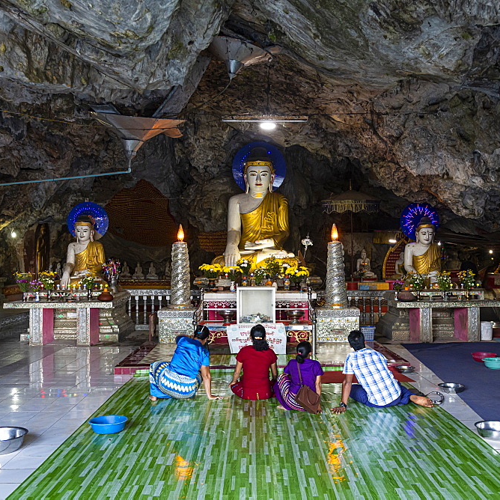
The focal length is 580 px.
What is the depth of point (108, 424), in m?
5.594
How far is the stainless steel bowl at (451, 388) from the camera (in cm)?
716.4
